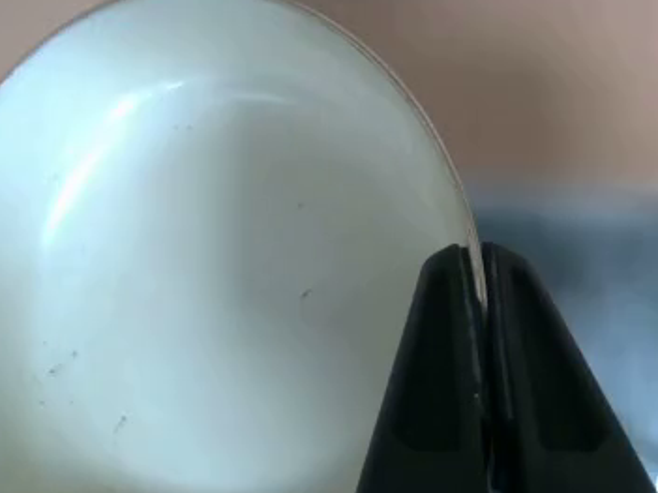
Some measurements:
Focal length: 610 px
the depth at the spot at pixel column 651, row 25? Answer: 18.8 cm
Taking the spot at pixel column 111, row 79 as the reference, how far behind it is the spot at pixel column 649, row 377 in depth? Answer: 66.0 cm
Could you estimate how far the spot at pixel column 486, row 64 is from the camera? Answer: 20.8 cm
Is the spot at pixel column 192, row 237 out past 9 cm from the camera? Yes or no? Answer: yes
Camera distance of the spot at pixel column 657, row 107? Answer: 18.6 cm
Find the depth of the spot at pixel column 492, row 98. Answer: 20.6 cm
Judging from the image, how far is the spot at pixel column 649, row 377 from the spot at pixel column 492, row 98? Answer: 79.8 cm
